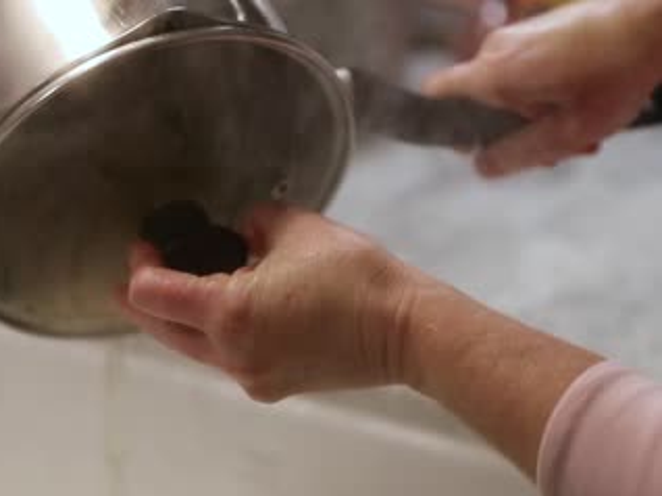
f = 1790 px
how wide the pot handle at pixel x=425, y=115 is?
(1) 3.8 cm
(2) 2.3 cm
(2)
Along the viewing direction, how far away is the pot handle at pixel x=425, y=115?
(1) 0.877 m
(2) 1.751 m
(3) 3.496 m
(1)
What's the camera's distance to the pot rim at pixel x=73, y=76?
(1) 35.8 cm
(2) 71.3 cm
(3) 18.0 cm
(2)
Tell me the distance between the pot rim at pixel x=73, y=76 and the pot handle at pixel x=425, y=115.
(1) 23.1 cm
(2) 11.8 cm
(1)
